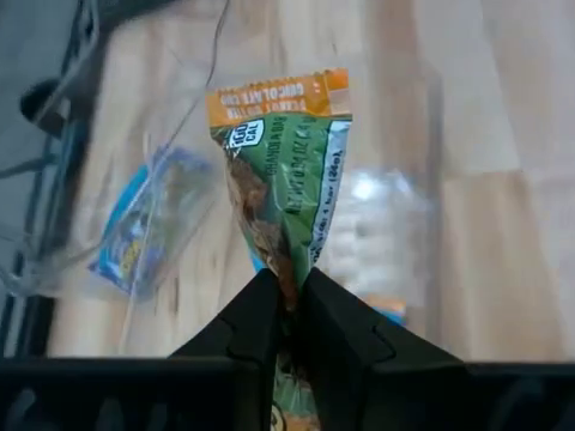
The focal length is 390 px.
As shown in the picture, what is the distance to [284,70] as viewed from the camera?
0.347 metres

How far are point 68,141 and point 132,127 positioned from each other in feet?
0.290

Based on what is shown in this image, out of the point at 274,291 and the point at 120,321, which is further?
the point at 120,321

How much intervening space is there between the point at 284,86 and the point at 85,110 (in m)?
0.414

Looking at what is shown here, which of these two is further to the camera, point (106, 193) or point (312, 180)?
point (106, 193)

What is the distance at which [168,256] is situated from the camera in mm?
329

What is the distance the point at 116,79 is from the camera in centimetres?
43.7

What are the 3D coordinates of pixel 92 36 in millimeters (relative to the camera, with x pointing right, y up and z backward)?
(-243, 224, -464)

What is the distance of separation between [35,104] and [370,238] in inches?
16.43

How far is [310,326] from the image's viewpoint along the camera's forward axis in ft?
0.288

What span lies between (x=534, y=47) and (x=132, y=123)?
1.165 ft

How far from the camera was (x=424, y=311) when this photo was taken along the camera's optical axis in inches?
9.57

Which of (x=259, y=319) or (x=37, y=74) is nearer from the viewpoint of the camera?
(x=259, y=319)

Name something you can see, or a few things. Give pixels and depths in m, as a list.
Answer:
- blue bar (139, 228): 0.320 m

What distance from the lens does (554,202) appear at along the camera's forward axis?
0.236 m

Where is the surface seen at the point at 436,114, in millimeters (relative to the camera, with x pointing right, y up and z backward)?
(104, 71, -281)

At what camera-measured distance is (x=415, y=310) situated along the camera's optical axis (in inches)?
9.64

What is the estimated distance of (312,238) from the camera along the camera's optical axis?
0.099 metres
